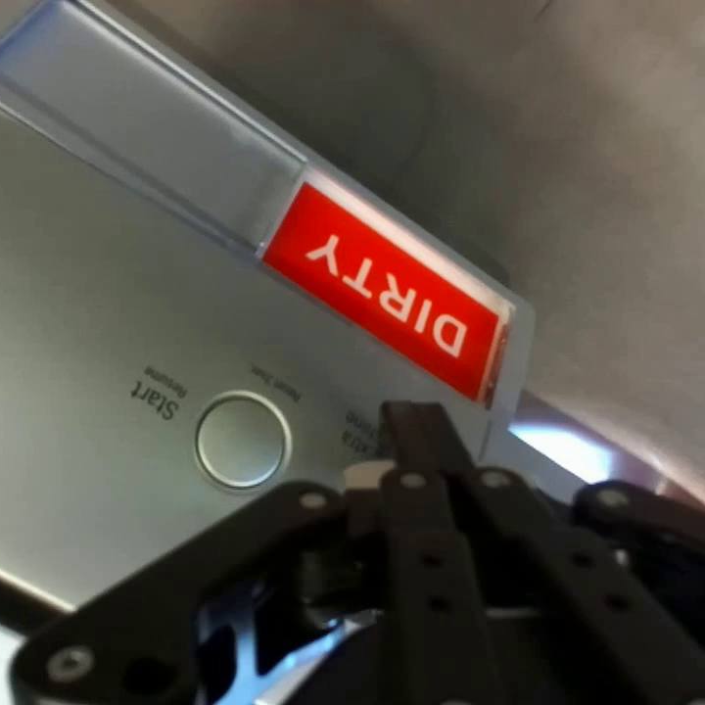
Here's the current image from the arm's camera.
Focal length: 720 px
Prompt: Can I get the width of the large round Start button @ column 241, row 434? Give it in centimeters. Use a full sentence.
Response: The real-world width of the large round Start button @ column 241, row 434 is close to 2.1 centimeters.

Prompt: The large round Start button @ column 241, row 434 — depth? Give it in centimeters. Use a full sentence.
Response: The distance between the lens and the large round Start button @ column 241, row 434 is 16.5 centimeters.

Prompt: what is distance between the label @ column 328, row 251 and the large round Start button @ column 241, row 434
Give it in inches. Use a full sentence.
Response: The 3D distance between the label @ column 328, row 251 and the large round Start button @ column 241, row 434 comes to 2.6 inches.

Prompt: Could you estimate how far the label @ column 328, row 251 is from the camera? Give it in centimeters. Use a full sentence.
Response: The z-distance from the camera to the label @ column 328, row 251 is 20.5 centimeters.

